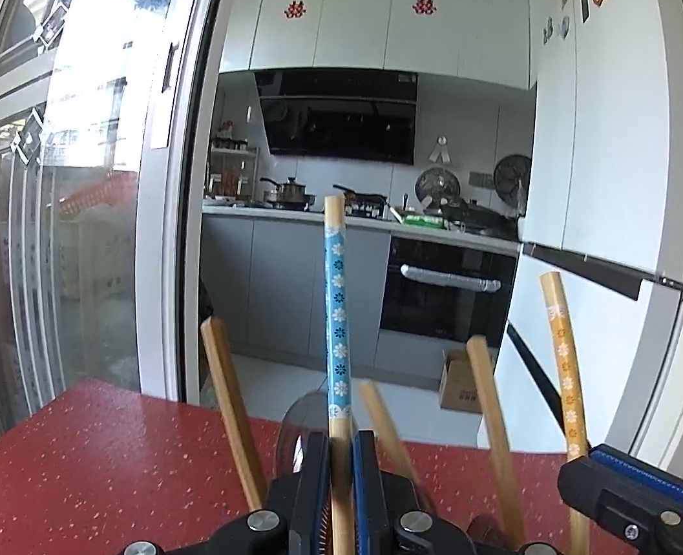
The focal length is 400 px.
depth offset the point at (x=375, y=56) relative to the point at (x=676, y=294): 4.6 ft
measured depth of the point at (x=399, y=373): 6.2 ft
the point at (x=320, y=53) camera depth: 6.1 ft
the point at (x=250, y=48) depth from viewpoint: 6.4 ft
the point at (x=386, y=350) depth: 6.2 ft
